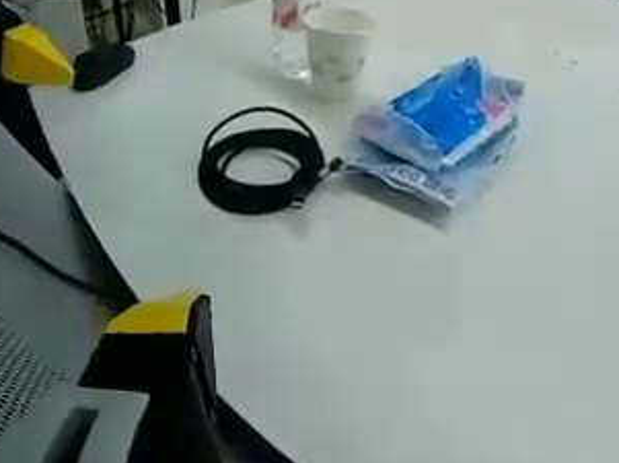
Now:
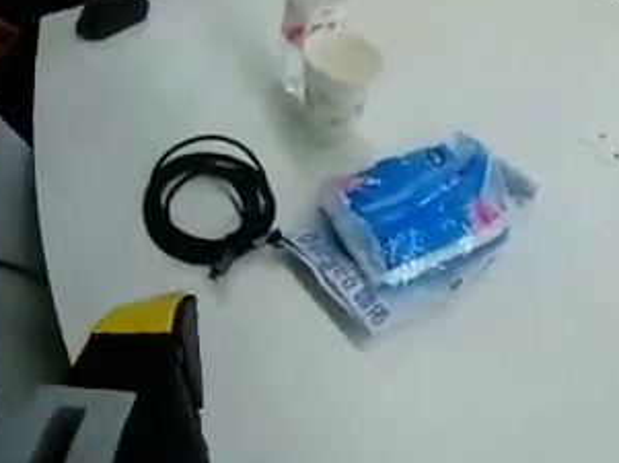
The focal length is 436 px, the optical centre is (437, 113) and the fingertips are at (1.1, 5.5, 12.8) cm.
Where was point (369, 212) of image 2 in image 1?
[412, 114]
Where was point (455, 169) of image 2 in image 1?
[455, 79]
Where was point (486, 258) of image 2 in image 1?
[509, 137]
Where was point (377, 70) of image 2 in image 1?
[371, 27]
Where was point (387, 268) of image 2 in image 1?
[443, 153]
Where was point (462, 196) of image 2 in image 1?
[470, 99]
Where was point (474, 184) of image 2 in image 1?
[474, 90]
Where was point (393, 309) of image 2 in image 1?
[457, 186]
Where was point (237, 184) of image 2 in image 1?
[279, 145]
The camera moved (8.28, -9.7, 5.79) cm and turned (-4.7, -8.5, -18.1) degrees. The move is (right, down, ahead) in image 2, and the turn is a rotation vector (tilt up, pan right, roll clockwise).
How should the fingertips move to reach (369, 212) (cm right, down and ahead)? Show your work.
Match in image 1: (412, 114)
Lens distortion: small
Corrected for the turn = (412, 114) rotated by (4.7, 8.5, 18.1) degrees = (482, 81)
Parallax in y = 81 − 212 = -131 px
Pixels from centre = 81 − 113 = -32 px
Depth = (focal length × move down − pixels from centre × move ahead) / parallax = (436 × (-9.7) − (-32) × 5.79) / (-131) = (-4229.2 − (-185.28)) / (-131) = -4043.92 / (-131) = 30.9 cm
Right of the camera ≈ -5.0 cm
Down from the camera ≈ 7.2 cm
From the fingertips = (right, down, depth) − fingertips = (-5.0, 7.2, 30.9) − (1.1, 5.5, 12.8) = (-6.1, 1.7, 18.1) cm
Is that point where the fingertips would close? no
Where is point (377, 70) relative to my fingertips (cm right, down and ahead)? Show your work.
Match in image 1: (371, 27)
Lens distortion: small
Corrected for the turn = (371, 27) rotated by (4.7, 8.5, 18.1) degrees = (470, -16)
Parallax in x = 470 − 377 = 93 px
Pixels from centre = 470 − 437 = 33 px
Depth = (focal length × move right − pixels from centre × move ahead) / parallax = (436 × 8.28 − 33 × 5.79) / 93 = (3610.08 − 191.07) / 93 = 3419.01 / 93 = 36.8 cm
Right of the camera = (x − centre x) × depth / focal length = (377 − 437) × 36.8 / 436 = -5.1 cm
Down from the camera = (y − centre y) × depth / focal length = (70 − 113) × 36.8 / 436 = -3.6 cm
From the fingertips = (right, down, depth) − fingertips = (-5.1, -3.6, 36.8) − (1.1, 5.5, 12.8) = (-6.2, -9.1, 24.0) cm
Is that point where the fingertips would close? no
